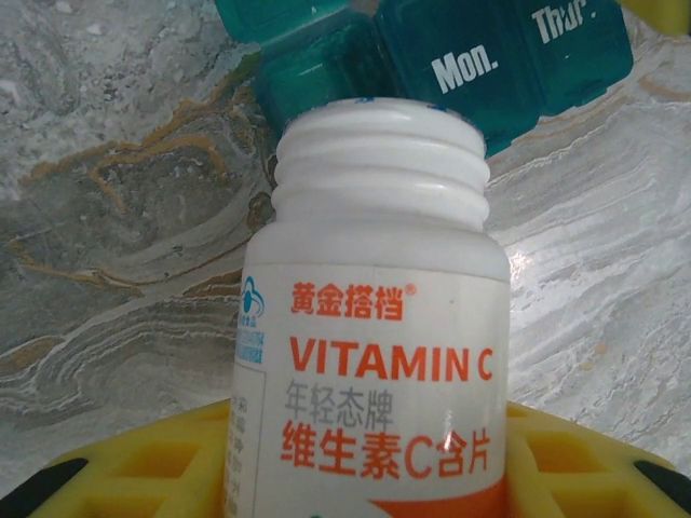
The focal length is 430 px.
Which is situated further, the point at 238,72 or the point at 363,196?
the point at 238,72

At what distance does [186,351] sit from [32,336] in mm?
35

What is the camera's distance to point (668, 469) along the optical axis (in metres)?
0.062

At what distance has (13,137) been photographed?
0.303 feet

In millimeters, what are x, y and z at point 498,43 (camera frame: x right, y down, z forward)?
(33, -48, 93)

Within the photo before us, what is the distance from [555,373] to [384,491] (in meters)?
0.107

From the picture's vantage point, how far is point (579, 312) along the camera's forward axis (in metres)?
0.138

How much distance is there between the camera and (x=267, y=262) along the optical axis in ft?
0.205

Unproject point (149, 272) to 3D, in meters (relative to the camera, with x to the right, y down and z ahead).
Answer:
(-0.050, 0.003, 0.104)

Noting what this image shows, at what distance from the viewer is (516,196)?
12.6 centimetres

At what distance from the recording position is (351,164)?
0.205ft

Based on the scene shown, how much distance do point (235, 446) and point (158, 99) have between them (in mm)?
80

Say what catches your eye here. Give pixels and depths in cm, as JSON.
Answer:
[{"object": "white bottle", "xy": [373, 323], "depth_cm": 5.6}]

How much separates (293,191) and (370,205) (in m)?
0.013

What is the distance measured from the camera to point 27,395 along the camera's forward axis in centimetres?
10.1

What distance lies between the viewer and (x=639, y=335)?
14.6cm

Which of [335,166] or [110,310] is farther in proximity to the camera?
[110,310]

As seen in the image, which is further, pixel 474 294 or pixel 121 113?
pixel 121 113
